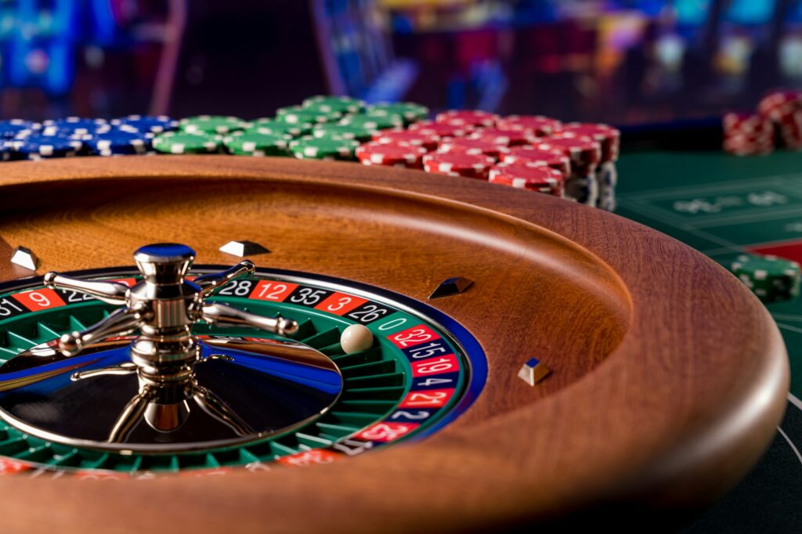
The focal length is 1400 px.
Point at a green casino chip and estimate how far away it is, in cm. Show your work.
Position in the image: (186, 142)
Edge pixels: (153, 142), (220, 143)
Span in pixels = √((220 - 153)² + (143 - 142)²) = 67 px
Physical span ≈ 3.9 cm
Depth = focal length · physical span / span in pixels = 1400 · 3.9 / 67 = 81.5 cm
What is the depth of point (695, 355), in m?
0.468
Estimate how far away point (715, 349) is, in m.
0.470
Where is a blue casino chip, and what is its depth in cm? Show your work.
Position in the image: (118, 142)
Edge pixels: (84, 142), (150, 142)
Span in pixels = 150 - 84 = 66 px
Physical span ≈ 3.9 cm
Depth = focal length · physical span / span in pixels = 1400 · 3.9 / 66 = 82.7 cm
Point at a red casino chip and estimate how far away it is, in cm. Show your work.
Position in the image: (529, 178)
Edge pixels: (489, 171), (565, 184)
Span in pixels = √((565 - 489)² + (184 - 171)²) = 77 px
Physical span ≈ 4.1 cm
Depth = focal length · physical span / span in pixels = 1400 · 4.1 / 77 = 74.5 cm
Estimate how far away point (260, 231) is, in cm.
65.7
